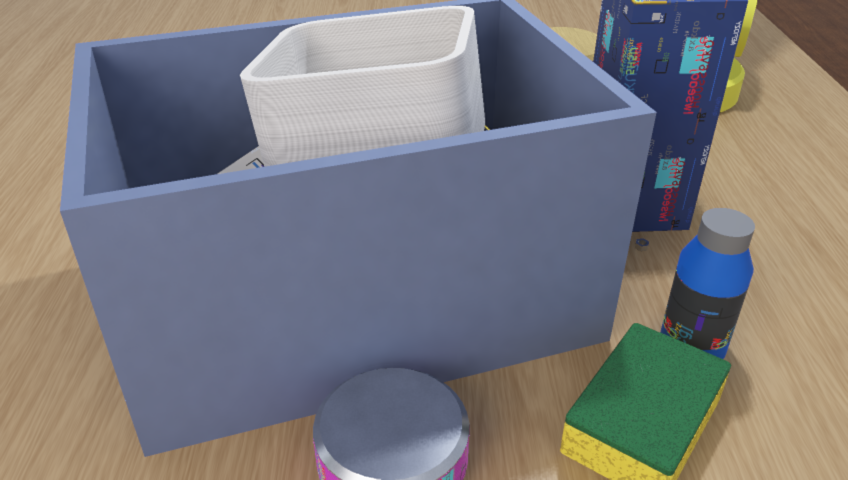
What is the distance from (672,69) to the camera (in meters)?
0.53

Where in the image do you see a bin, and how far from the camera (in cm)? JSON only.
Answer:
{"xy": [365, 94], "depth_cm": 40.2}

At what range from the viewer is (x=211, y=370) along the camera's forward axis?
1.348 feet

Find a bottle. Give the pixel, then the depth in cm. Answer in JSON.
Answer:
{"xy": [711, 282], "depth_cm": 45.0}

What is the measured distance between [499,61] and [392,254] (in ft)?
0.77

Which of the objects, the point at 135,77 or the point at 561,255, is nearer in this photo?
the point at 561,255

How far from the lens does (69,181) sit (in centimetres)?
35.0

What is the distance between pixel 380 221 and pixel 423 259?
0.04 meters

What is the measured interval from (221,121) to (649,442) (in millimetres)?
351

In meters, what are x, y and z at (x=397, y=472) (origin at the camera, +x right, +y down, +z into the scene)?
(-0.013, 0.118, 0.382)

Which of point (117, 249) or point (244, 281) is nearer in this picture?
point (117, 249)

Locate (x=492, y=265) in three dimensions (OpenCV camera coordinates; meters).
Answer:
(0.039, 0.015, 0.433)

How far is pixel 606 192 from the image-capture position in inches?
16.91

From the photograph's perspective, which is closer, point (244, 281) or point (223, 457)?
point (244, 281)

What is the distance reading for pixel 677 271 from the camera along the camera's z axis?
473 mm

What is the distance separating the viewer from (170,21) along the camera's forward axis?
3.224ft

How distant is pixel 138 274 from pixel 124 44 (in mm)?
195

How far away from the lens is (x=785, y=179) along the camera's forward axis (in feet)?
2.21

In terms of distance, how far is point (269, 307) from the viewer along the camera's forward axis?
399 millimetres
